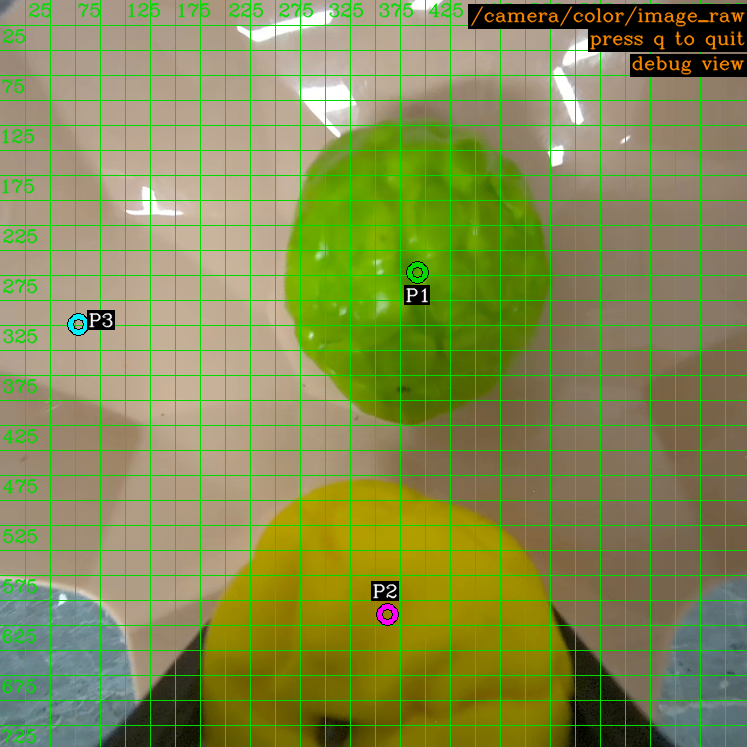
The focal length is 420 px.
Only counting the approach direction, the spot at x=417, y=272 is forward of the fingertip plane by 3 cm.
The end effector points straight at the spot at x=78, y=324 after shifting 10 cm left and 4 cm up.
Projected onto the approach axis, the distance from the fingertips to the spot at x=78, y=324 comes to 7 cm.
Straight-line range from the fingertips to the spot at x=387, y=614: 3 cm.
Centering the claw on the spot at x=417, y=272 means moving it 1 cm right and 6 cm up.
